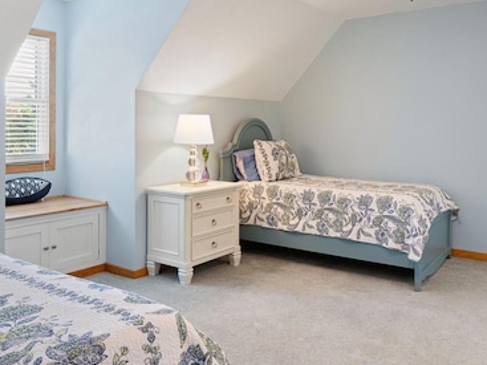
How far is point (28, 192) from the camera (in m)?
3.97
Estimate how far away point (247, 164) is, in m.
4.77
